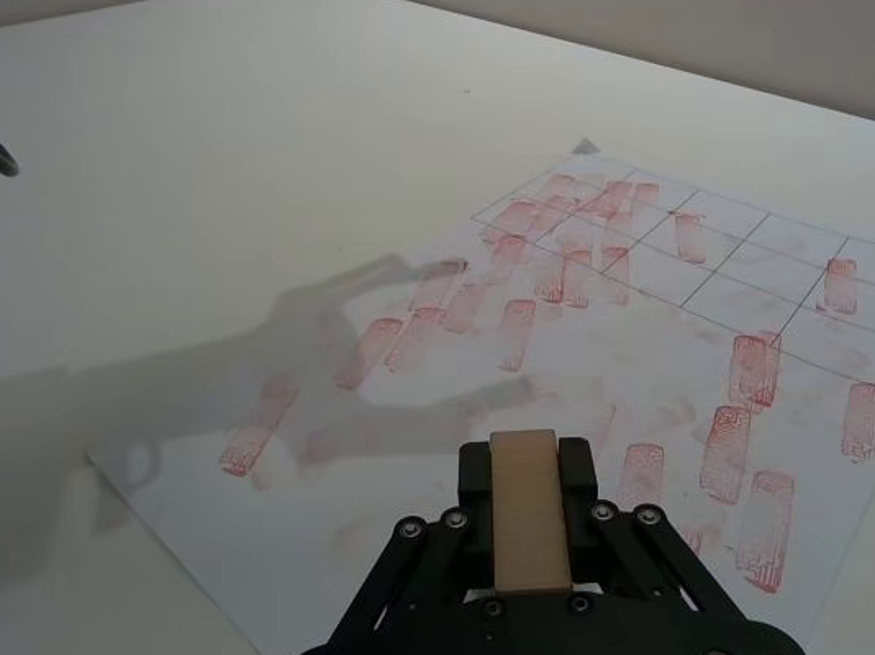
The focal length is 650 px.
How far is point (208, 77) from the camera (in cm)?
49.3
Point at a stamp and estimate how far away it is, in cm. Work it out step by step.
Position in the image: (769, 505)
Opposite edges: (740, 527), (789, 535)
Size in pixels = sqrt((789 - 740)^2 + (535 - 527)^2) = 50 px
True size: about 1.4 cm
Distance = focal length * true size / size in pixels = 650 * 1.4 / 50 = 18.2 cm
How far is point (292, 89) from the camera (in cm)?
46.6
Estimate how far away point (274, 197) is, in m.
0.345
